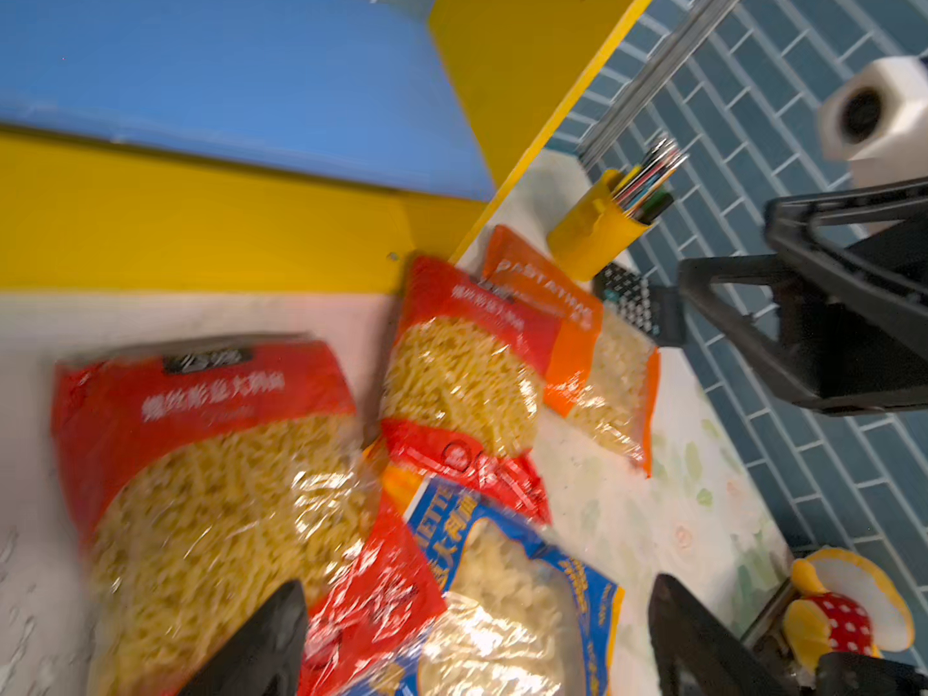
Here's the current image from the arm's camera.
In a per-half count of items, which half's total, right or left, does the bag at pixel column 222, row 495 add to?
Left

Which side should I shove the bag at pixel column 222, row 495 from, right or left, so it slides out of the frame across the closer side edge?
Right

